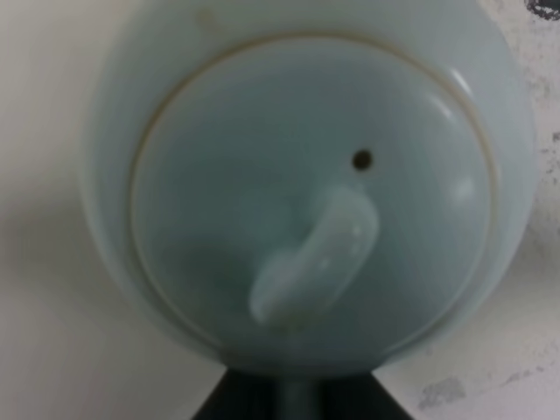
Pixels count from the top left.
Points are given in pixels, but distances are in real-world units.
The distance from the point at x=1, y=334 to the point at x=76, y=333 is 2.2 cm.
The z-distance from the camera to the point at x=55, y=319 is 15.1 cm.
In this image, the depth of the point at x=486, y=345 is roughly 14.4 cm.
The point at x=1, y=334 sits 15.2 cm from the camera.
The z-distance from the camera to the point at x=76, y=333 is 15.1 cm.
